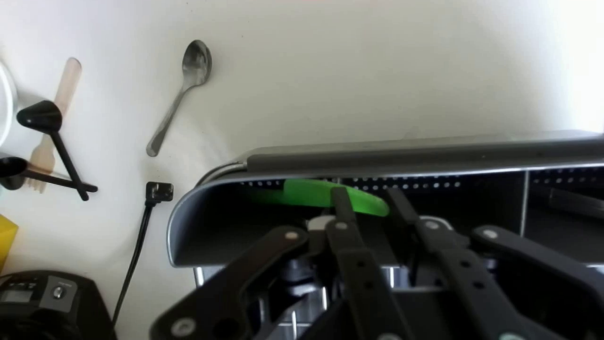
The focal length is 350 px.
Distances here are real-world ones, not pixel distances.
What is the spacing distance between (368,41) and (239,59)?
0.12 meters

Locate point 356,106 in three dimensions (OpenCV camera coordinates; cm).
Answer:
(4.8, -6.1, 32.4)

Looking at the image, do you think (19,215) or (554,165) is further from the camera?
(19,215)

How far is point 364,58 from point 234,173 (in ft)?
0.59

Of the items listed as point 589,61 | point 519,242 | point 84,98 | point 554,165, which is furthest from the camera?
point 84,98

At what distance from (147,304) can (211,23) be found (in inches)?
12.75

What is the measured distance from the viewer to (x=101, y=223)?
0.40 m

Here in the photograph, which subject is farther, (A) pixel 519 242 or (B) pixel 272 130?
(B) pixel 272 130

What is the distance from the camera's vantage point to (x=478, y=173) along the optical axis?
6.41 inches

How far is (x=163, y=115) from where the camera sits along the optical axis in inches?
14.01

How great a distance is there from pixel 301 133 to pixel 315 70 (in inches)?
2.39

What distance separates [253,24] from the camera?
32.2cm

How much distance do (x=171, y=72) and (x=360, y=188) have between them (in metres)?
0.22

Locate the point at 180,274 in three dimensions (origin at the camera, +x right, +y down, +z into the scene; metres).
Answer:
(-0.142, 0.116, 0.395)

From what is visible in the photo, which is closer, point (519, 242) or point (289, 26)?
point (519, 242)

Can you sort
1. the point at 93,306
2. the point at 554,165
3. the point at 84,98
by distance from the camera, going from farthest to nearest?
the point at 93,306 → the point at 84,98 → the point at 554,165

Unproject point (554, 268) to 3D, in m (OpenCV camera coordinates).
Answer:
(0.073, 0.028, 0.102)

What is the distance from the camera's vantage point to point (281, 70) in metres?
0.33

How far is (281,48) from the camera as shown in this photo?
1.059ft

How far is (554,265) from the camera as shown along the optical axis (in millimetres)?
104

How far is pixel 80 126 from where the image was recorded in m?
0.37

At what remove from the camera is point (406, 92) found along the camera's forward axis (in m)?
0.31

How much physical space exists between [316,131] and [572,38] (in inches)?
8.87
